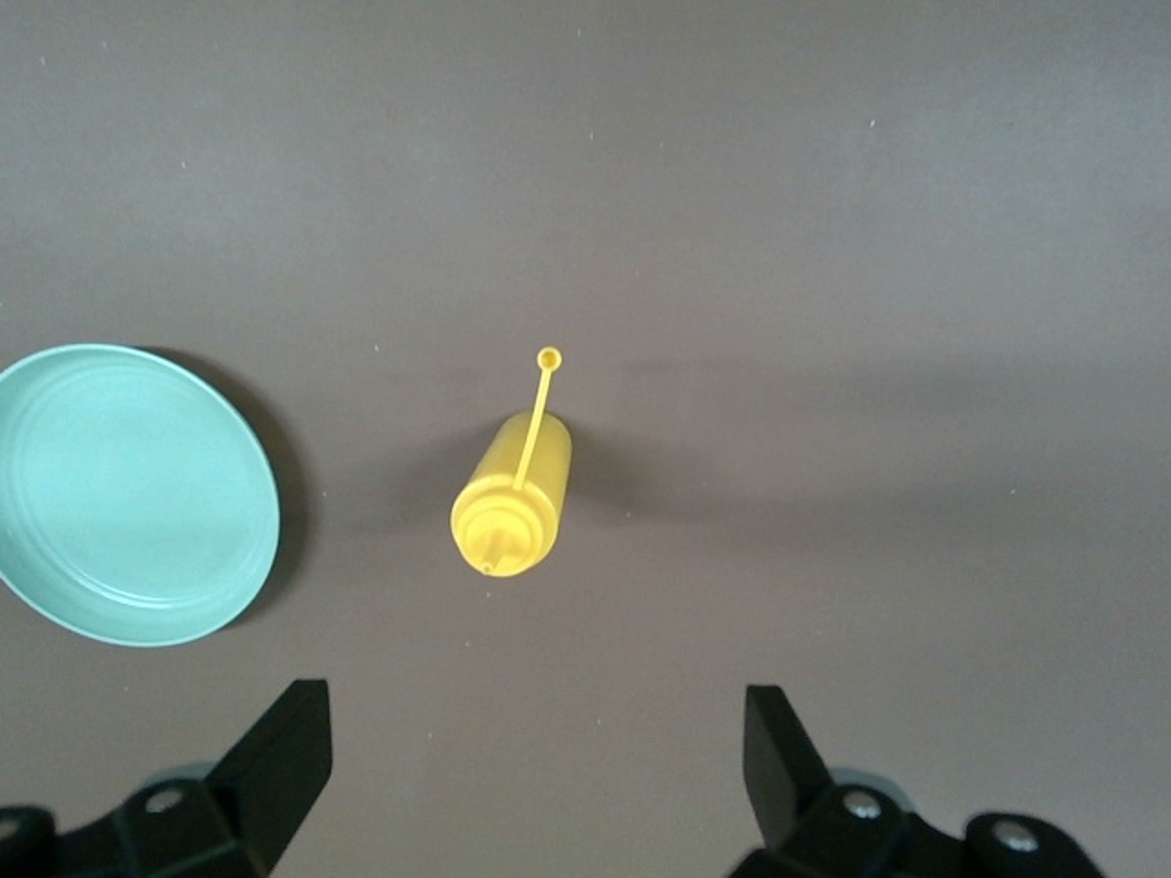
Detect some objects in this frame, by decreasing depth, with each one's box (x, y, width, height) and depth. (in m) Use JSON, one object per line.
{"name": "turquoise plate", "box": [0, 344, 280, 302], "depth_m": 0.459}
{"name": "yellow squeeze bottle", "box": [450, 348, 121, 230], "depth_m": 0.301}

